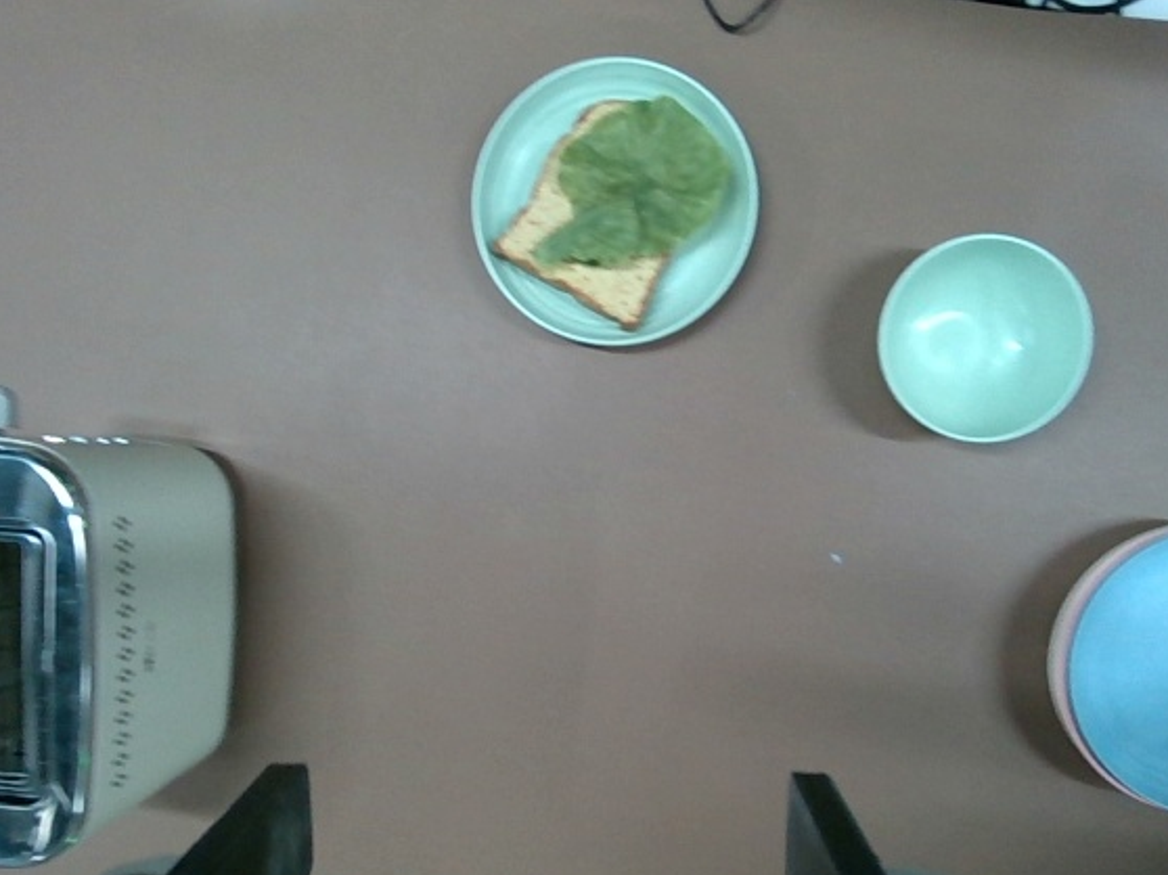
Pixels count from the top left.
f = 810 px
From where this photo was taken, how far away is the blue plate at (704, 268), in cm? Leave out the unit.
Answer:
58
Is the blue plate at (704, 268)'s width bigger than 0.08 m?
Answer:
Yes
